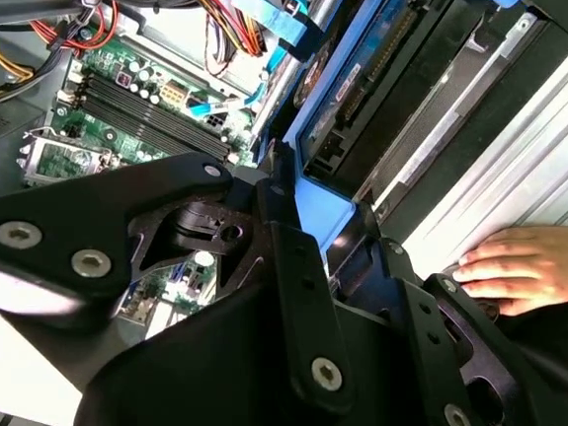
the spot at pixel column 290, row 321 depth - 2.8 in.
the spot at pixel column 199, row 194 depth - 3.9 in.
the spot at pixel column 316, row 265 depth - 3.5 in.
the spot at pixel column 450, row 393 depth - 2.9 in.
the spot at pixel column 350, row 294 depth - 4.8 in.
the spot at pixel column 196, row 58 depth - 13.2 in.
